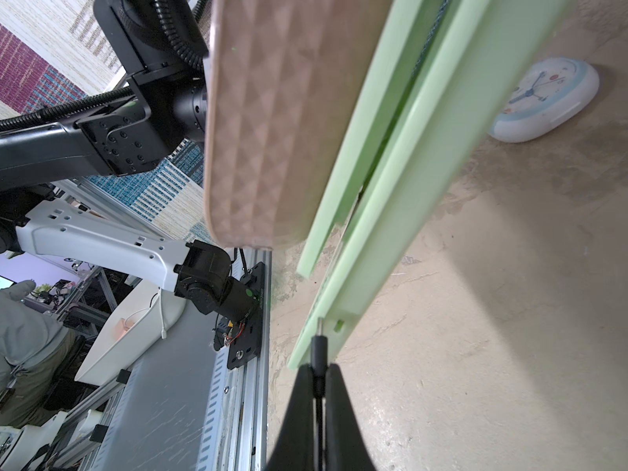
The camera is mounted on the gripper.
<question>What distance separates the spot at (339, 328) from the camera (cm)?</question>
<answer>I'd say 11.9 cm.</answer>
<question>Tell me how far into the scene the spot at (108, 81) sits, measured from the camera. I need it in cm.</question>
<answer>55.5 cm, roughly.</answer>
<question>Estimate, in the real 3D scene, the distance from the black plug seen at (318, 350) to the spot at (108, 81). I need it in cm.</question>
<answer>They're about 71.0 cm apart.</answer>
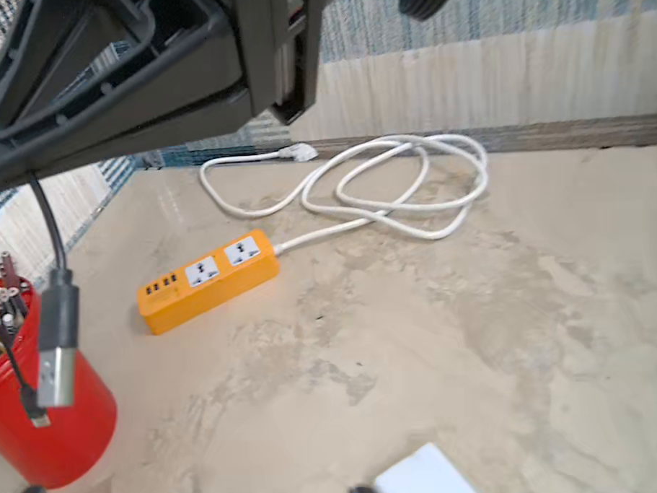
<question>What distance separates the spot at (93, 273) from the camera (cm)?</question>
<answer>I'd say 60.8 cm.</answer>
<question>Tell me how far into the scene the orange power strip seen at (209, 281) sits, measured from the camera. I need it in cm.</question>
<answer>50.6 cm, roughly.</answer>
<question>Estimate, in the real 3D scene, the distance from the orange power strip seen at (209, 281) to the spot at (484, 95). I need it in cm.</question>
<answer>They're about 39.8 cm apart.</answer>
